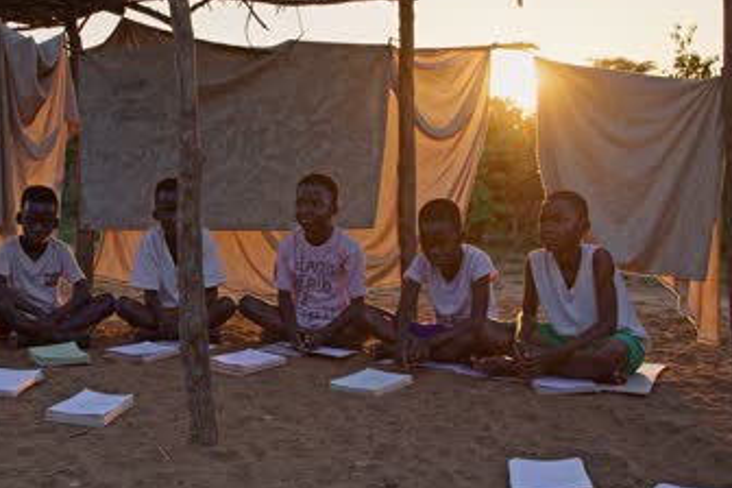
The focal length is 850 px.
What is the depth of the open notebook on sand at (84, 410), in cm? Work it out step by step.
Opposite edges: (45, 417), (134, 398)
Real size ≈ 35.9 cm
Apparent size = √((134 − 45)² + (417 − 398)²) = 91 px
Distance from the camera = focal length × real size ÷ apparent size = 850 × 35.9 ÷ 91 = 335.3 cm
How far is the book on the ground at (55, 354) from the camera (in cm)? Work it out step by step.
Opposite edges: (28, 357), (88, 353)
Real size ≈ 31.0 cm
Apparent size = √((88 − 28)² + (357 − 353)²) = 60 px
Distance from the camera = focal length × real size ÷ apparent size = 850 × 31.0 ÷ 60 = 439.2 cm
